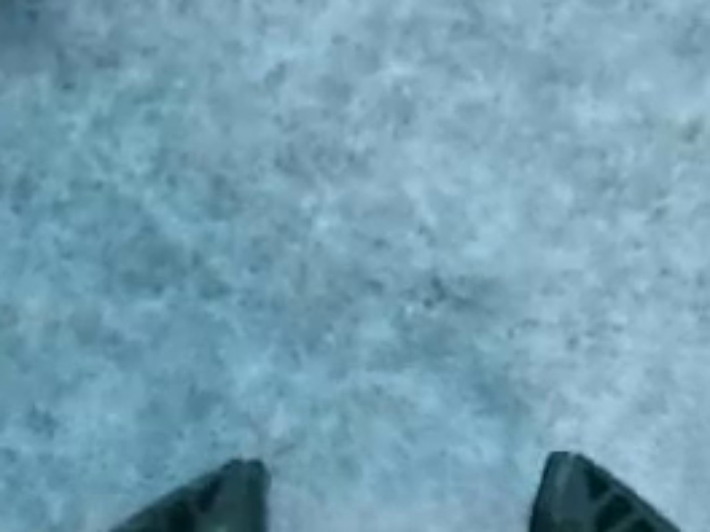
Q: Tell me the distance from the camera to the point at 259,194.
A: 121 millimeters
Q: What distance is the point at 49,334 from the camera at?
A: 121 millimeters
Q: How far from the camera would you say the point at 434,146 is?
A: 121 millimeters
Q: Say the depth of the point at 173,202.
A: 121 millimeters
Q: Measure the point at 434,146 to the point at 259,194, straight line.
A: 18 millimeters
